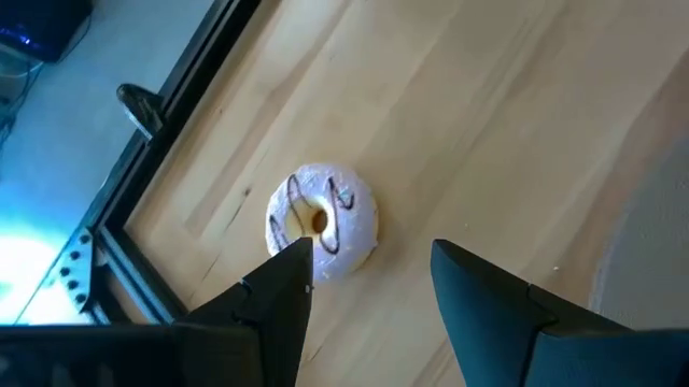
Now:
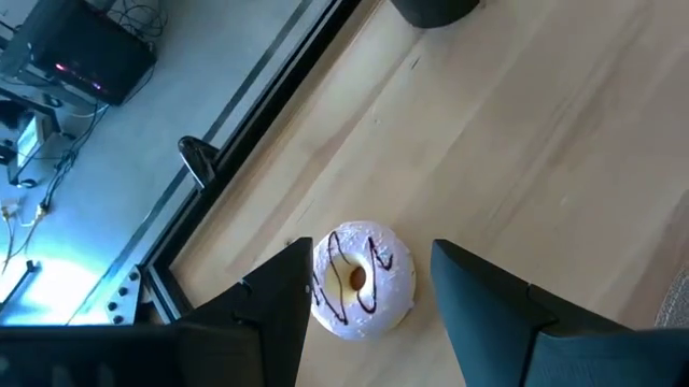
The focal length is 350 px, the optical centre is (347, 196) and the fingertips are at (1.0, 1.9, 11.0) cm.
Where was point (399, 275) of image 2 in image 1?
[361, 214]
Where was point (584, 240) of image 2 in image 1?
[539, 170]
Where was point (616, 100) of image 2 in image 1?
[578, 22]
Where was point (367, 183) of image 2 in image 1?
[326, 123]
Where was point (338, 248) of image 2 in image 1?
[298, 192]
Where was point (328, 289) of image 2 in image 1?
[290, 234]
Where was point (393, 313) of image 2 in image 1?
[357, 252]
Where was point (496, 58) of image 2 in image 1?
out of view
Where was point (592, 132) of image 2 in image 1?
[553, 57]
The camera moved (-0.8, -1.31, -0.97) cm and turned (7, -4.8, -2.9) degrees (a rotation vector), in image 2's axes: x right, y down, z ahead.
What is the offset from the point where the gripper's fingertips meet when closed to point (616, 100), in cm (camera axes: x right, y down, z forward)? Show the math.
In image 1: (578, 22)
Lens distortion: small
Without the rotation = (578, 22) rotated by (-7, 4.8, 2.9) degrees = (617, 76)
Shift in y = 76 − 100 = -24 px
Pixels from centre = 76 − 196 = -120 px
Depth = (focal length × move down − pixels from centre × move ahead) ÷ shift = (350 × (-1.31) − (-120) × (-0.97)) ÷ (-24) = (-458.5 − 116.4) ÷ (-24) = -574.9 ÷ (-24) = 24.0 cm
Right of the camera ≈ 18.8 cm
Down from the camera ≈ -6.7 cm
From the fingertips = (right, down, depth) − fingertips = (18.8, -6.7, 24.0) − (1.0, 1.9, 11.0) = (17.8, -8.6, 13.0) cm
Would the fingertips close on that exact spot? no
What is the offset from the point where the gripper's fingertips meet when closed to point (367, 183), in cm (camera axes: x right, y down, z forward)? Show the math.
In image 1: (326, 123)
Lens distortion: small
Without the rotation = (326, 123) rotated by (-7, 4.8, 2.9) degrees = (358, 167)
Shift in y = 167 − 183 = -16 px
Pixels from centre = 167 − 196 = -29 px
Depth = (focal length × move down − pixels from centre × move ahead) ÷ shift = (350 × (-1.31) − (-29) × (-0.97)) ÷ (-16) = (-458.5 − 28.13) ÷ (-16) = -486.63 ÷ (-16) = 30.4 cm
Right of the camera = (x − centre x) × depth ÷ focal length = (367 − 347) × 30.4 ÷ 350 = 1.7 cm
Down from the camera = (y − centre y) × depth ÷ focal length = (183 − 196) × 30.4 ÷ 350 = -1.1 cm
From the fingertips = (right, down, depth) − fingertips = (1.7, -1.1, 30.4) − (1.0, 1.9, 11.0) = (0.7, -3.0, 19.4) cm
Would the fingertips close on that exact spot? no
